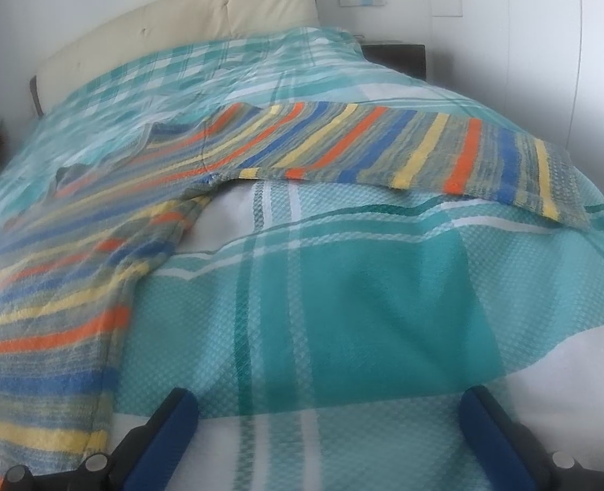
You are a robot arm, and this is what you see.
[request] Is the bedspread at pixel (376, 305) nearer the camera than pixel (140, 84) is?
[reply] Yes
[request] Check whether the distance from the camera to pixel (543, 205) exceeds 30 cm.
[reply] No
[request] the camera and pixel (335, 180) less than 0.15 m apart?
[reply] No
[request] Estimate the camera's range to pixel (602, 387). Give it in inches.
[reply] 2.5
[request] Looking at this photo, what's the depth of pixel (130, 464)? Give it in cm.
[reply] 5.9
